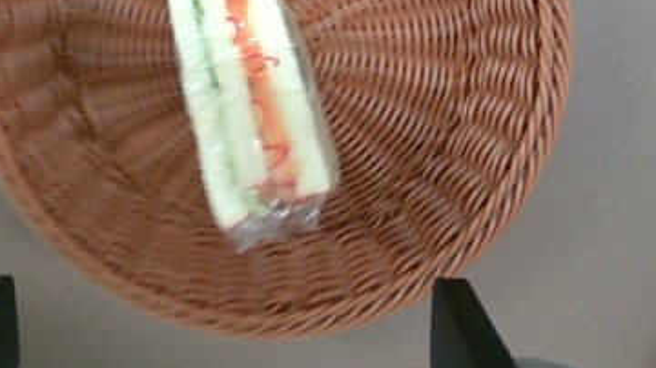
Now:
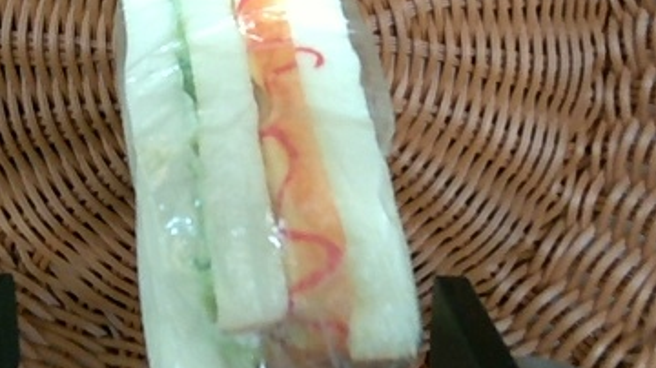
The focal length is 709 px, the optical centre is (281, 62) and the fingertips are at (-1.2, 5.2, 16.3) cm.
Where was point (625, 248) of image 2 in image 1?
[489, 135]
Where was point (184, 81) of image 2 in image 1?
[213, 82]
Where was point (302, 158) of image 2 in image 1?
[270, 112]
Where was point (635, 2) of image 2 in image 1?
out of view
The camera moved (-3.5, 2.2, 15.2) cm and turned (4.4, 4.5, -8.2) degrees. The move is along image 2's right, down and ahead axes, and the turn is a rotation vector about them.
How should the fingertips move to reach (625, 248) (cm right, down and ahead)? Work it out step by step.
Same point in image 1: (489, 135)
Lens distortion: small
Without the rotation = (489, 135) rotated by (-4.4, -4.5, 8.2) degrees = (416, 213)
Parallax in x = 416 − 625 = -209 px
Pixels from centre = 416 − 281 = 135 px
Depth = (focal length × move right − pixels from centre × move ahead) ÷ parallax = (709 × (-3.5) − 135 × 15.2) ÷ (-209) = (-2481.5 − 2052) ÷ (-209) = -4533.5 ÷ (-209) = 21.7 cm
Right of the camera = (x − centre x) × depth ÷ focal length = (625 − 281) × 21.7 ÷ 709 = 10.5 cm
Down from the camera = (y − centre y) × depth ÷ focal length = (248 − 62) × 21.7 ÷ 709 = 5.7 cm
From the fingertips = (right, down, depth) − fingertips = (10.5, 5.7, 21.7) − (-1.2, 5.2, 16.3) = (11.7, 0.5, 5.4) cm
Would closing now pinch that exact spot? no
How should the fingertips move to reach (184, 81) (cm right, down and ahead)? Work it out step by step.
Same point in image 1: (213, 82)
Lens distortion: small
Without the rotation = (213, 82) rotated by (-4.4, -4.5, 8.2) degrees = (150, 123)
Parallax in y = 123 − 81 = 42 px
Pixels from centre = 123 − 62 = 61 px
Depth = (focal length × move down − pixels from centre × move ahead) ÷ parallax = (709 × 2.2 − 61 × 15.2) ÷ 42 = (1559.8 − 927.2) ÷ 42 = 632.6 ÷ 42 = 15.1 cm
Right of the camera = (x − centre x) × depth ÷ focal length = (184 − 281) × 15.1 ÷ 709 = -2.1 cm
Down from the camera = (y − centre y) × depth ÷ focal length = (81 − 62) × 15.1 ÷ 709 = 0.4 cm
From the fingertips = (right, down, depth) − fingertips = (-2.1, 0.4, 15.1) − (-1.2, 5.2, 16.3) = (-0.9, -4.8, -1.2) cm
Would closing now pinch that exact spot? no
